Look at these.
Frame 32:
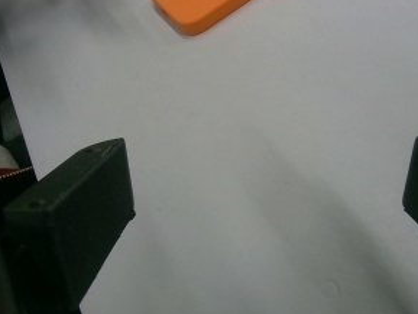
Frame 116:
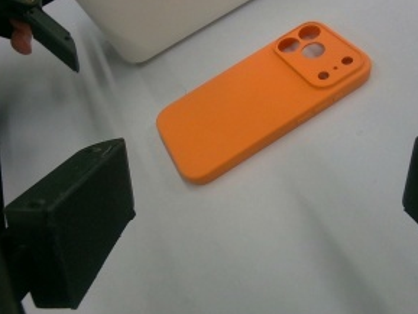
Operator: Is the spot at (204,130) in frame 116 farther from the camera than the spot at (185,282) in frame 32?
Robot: yes
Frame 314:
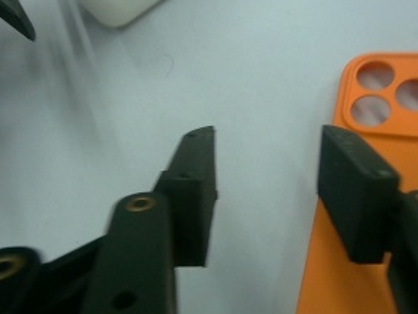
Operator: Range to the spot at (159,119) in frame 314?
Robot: 20.1 cm
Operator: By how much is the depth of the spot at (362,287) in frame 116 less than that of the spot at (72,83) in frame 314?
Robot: 10.6 cm
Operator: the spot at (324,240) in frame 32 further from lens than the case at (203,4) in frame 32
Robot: no
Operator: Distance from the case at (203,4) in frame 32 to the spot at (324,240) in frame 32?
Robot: 18.4 cm
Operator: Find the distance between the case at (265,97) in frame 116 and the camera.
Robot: 21.8 cm
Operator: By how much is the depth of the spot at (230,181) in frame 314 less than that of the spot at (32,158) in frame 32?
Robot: 6.4 cm
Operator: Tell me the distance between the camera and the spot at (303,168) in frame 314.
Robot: 15.0 cm
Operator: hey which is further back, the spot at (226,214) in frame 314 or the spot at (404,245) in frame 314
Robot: the spot at (226,214) in frame 314
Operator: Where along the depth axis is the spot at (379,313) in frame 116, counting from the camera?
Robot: 13.9 cm
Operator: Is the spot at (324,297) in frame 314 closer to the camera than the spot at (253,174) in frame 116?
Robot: yes
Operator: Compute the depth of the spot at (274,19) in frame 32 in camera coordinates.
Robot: 21.2 cm
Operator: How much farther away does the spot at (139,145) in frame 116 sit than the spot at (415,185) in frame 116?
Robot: 16.6 cm
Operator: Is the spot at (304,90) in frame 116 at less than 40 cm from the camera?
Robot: yes
